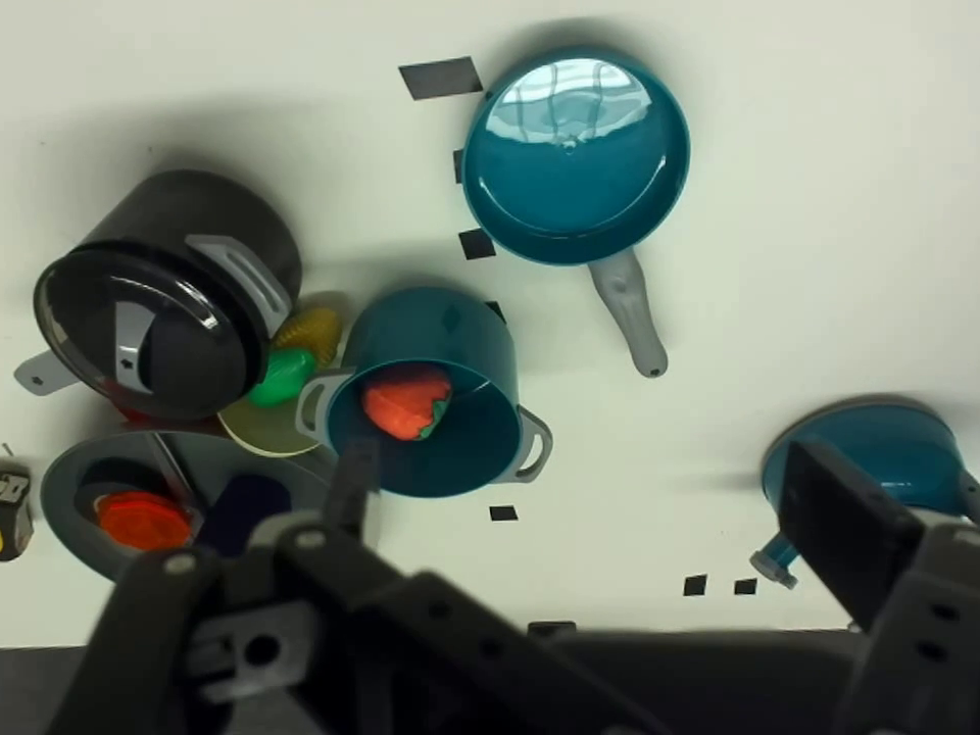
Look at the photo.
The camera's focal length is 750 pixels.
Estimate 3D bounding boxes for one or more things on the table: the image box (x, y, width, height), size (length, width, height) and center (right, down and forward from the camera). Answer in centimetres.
1. black pot: [35, 170, 266, 251]; [13.2, 10.6, 10.2]; [-16.6, -4.7, 39.6] cm
2. teal frying pan: [461, 48, 229, 330]; [18.6, 11.2, 2.6]; [7.0, -8.4, 41.7] cm

